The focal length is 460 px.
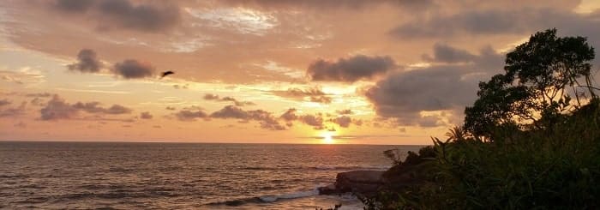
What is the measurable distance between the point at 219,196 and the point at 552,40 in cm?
4081

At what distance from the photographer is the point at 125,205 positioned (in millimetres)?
51062

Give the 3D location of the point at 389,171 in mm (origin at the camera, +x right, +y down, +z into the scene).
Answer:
(9281, 6928, 47906)

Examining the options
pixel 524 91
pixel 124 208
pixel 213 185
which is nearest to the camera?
pixel 524 91

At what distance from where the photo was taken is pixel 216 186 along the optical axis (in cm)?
7006

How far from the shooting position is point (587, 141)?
20.1 feet

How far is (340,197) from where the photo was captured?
51.5 m

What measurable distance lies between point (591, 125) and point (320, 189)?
175ft

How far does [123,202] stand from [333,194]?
79.7 feet

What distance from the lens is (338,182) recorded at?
5650 cm

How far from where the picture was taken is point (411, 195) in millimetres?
7863

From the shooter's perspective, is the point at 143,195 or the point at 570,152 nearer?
the point at 570,152

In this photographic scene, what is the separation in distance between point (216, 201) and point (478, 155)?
49.6m

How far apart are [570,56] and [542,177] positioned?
33.9 metres

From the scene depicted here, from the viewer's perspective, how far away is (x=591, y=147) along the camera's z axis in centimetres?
602

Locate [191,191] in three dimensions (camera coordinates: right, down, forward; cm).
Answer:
(-1502, 1200, 6406)

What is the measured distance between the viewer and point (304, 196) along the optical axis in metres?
55.5

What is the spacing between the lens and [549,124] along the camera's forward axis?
23.7 feet

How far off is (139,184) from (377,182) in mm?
39101

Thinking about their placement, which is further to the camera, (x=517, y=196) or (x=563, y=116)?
(x=563, y=116)

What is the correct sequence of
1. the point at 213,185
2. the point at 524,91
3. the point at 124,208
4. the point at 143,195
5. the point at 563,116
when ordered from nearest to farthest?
the point at 563,116 < the point at 524,91 < the point at 124,208 < the point at 143,195 < the point at 213,185

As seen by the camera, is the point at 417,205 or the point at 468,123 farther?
the point at 468,123

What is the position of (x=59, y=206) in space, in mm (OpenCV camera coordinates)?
(-26522, 11157, 51000)
